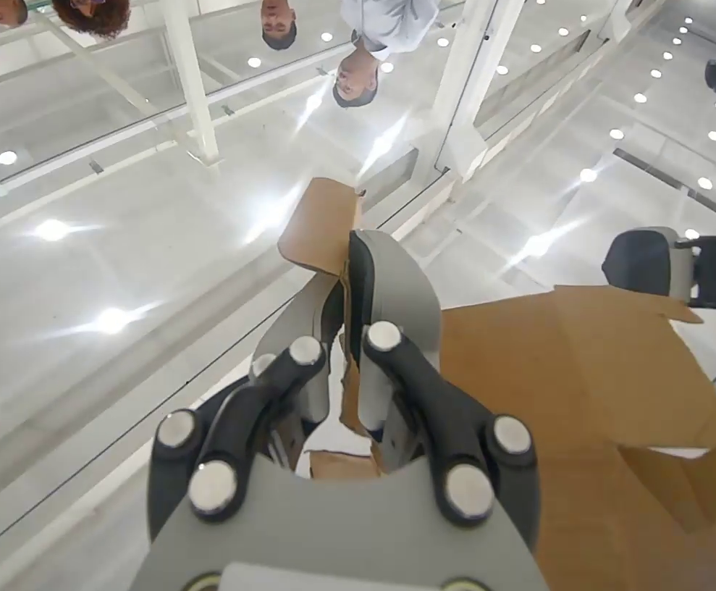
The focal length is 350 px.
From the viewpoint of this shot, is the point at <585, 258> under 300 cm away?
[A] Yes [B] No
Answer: [B]
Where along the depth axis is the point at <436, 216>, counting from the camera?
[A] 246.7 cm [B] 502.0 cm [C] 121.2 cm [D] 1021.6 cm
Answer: [B]
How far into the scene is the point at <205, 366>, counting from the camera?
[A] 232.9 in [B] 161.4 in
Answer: [B]
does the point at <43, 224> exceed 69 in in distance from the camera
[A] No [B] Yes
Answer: [B]
